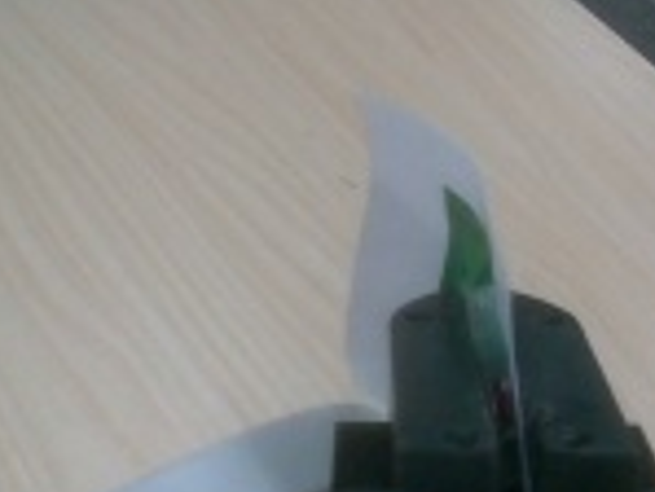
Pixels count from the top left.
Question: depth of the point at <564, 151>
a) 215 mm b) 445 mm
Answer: b)

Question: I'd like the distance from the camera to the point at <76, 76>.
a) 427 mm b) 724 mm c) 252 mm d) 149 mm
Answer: a)

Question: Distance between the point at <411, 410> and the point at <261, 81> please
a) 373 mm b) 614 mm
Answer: a)

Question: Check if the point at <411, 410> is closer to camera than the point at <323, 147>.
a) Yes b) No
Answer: a)

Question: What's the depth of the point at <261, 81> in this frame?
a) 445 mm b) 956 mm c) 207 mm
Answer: a)

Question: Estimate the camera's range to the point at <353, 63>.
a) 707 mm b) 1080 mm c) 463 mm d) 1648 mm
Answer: c)

